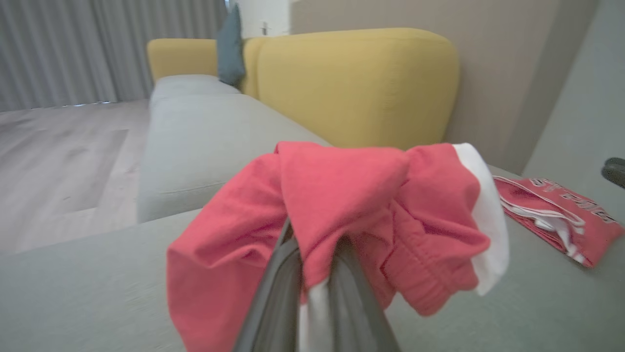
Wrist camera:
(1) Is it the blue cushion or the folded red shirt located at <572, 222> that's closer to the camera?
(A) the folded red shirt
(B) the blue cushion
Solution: (A) the folded red shirt
